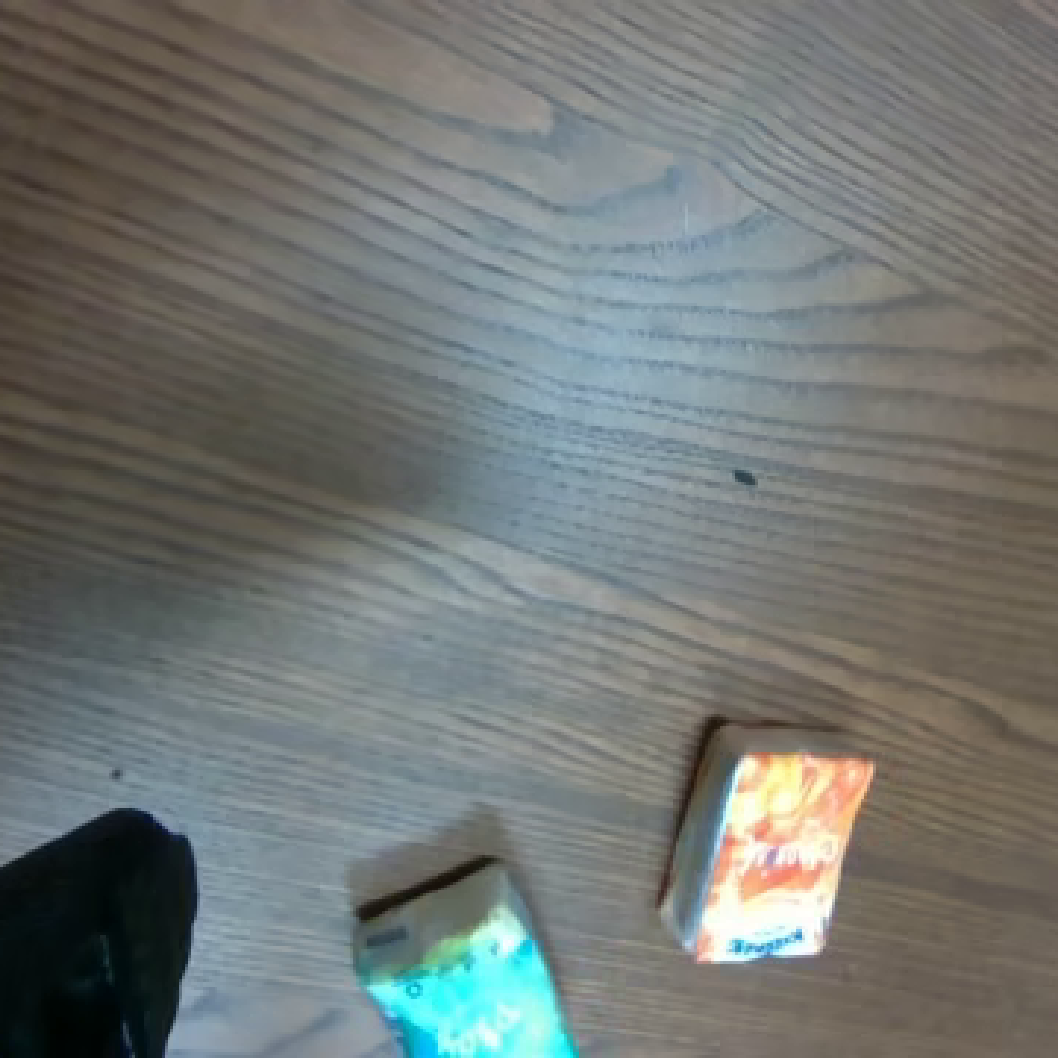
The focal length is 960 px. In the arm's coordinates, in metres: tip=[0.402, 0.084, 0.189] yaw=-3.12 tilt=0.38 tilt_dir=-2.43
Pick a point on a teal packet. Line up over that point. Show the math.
Teal packet: pixel (445, 953)
Spot straight below the gripper: (429, 509)
Offset right in the picture ≈ -0.003 m
Offset up in the picture ≈ -0.128 m
Picture right, in the arm's axes = (cos(yaw), sin(yaw)) = (cos(-3.12), sin(-3.12)) = (-1.000, -0.022)
Picture up, in the arm's axes = (-sin(yaw), cos(yaw)) = (0.022, -1.000)
Move = offset right · picture right + offset up · picture up = -0.003 · (-1.000, -0.022) + (-0.128) · (0.022, -1.000) = (0.000, 0.128) m
Goal = tip + move = (0.402, 0.084) + (0.000, 0.128) = (0.402, 0.212) m
Distance to move = √(0.000² + 0.128²) = 0.128 m
Lined up already (within 0.02 m)? 0.128 ≥ 0.02, so no
